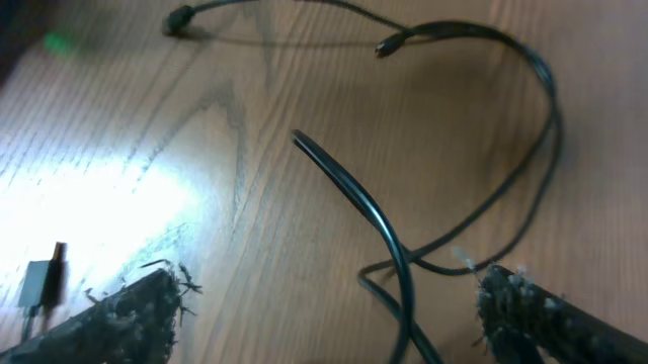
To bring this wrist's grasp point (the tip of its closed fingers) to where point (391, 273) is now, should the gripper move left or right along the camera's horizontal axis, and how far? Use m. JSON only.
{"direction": "right", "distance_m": 0.051}

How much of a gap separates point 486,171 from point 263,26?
0.220 meters

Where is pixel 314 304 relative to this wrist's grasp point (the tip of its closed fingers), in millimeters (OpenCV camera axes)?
(-4, 50, 128)

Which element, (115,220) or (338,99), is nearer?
(115,220)

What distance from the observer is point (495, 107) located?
0.283 meters

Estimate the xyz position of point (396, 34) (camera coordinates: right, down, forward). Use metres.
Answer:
(0.067, -0.129, 0.291)

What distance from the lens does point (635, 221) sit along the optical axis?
0.271 m

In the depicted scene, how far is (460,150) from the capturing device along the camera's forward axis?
0.268 m

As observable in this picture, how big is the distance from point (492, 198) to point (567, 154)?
0.087 m

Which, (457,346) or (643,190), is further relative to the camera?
(643,190)

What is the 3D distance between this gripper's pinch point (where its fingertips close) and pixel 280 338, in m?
0.141

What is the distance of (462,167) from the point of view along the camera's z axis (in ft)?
0.866

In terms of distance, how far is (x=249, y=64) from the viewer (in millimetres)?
266

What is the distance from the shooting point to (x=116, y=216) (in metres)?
0.223

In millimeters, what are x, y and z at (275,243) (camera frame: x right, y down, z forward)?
(-32, 44, 231)

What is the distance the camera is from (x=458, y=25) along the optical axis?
302mm

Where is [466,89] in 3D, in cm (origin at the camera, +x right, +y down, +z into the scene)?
(12.6, -7.9, 28.4)

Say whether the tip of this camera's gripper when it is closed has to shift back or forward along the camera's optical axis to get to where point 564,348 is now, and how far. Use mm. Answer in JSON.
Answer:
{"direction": "back", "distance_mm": 34}

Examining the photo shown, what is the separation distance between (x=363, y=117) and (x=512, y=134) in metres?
0.130

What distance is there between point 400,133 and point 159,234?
194mm

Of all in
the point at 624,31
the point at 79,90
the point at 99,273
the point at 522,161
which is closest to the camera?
the point at 99,273

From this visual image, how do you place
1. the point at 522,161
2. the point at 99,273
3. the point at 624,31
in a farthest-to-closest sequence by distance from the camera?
the point at 624,31
the point at 522,161
the point at 99,273

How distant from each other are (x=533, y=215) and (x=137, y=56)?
33.8 cm

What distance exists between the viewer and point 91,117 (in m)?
0.239

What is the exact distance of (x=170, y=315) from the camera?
90mm

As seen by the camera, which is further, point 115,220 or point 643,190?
point 643,190

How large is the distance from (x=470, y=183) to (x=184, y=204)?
0.714 feet
